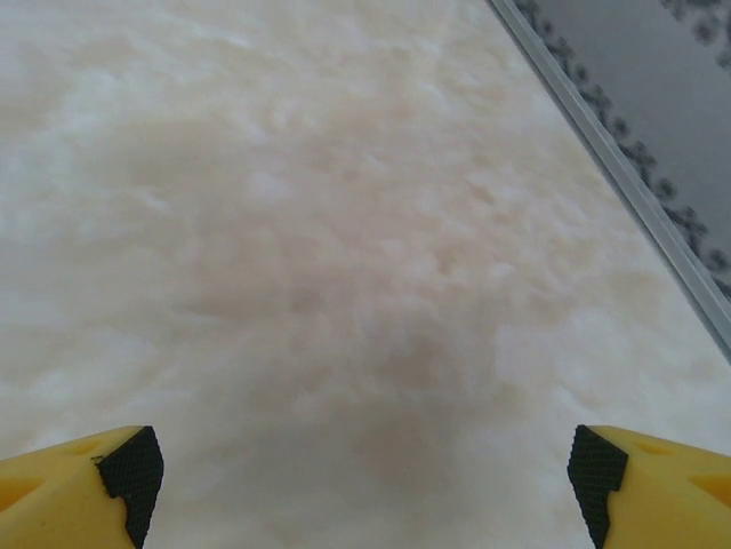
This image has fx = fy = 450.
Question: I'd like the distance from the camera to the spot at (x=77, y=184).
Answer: around 19.6 centimetres

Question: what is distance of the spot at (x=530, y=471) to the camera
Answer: around 16.9 centimetres

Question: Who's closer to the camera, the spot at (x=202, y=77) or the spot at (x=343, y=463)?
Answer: the spot at (x=343, y=463)

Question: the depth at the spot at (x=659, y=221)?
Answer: around 27.7 centimetres

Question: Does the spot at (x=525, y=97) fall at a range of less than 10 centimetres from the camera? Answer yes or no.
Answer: no

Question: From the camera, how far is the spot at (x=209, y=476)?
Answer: around 15.1 centimetres

